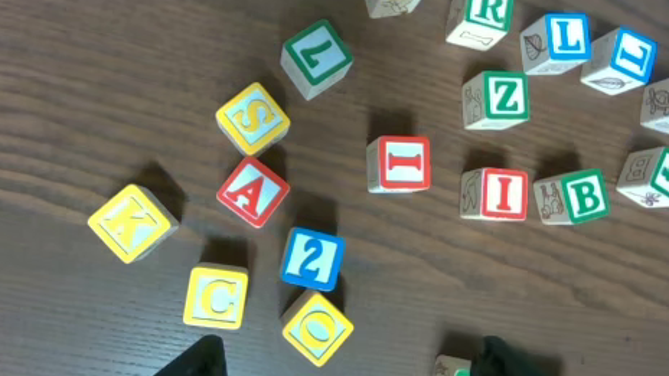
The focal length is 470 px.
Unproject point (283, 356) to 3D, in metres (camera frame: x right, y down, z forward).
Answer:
(-0.030, 0.100, 0.277)

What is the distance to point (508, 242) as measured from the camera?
30.7 centimetres

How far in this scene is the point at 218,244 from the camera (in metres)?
0.276

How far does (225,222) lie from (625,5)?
32.3 cm

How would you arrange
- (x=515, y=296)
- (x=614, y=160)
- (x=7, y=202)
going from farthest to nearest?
(x=614, y=160) → (x=515, y=296) → (x=7, y=202)

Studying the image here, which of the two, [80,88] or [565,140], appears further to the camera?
[565,140]

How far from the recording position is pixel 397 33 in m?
0.305

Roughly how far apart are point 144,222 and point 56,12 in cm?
13.6

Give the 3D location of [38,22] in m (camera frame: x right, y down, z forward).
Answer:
(-0.167, -0.094, 0.269)

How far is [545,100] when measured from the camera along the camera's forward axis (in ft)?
1.050

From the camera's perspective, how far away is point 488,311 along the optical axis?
301mm

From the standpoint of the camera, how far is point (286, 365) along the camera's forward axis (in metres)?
0.277

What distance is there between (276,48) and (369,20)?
0.209ft

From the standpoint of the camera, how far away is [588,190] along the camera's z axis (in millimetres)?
287

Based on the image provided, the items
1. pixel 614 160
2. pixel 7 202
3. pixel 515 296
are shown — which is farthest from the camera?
pixel 614 160

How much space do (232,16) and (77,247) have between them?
0.162m

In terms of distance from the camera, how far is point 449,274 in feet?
0.979

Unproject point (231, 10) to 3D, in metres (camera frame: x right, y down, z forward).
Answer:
(-0.062, -0.108, 0.288)

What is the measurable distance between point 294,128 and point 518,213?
0.474ft

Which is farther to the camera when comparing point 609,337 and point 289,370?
point 609,337

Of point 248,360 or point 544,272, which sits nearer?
point 248,360

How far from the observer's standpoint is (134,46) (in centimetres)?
27.6

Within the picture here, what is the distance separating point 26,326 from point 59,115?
0.384 feet
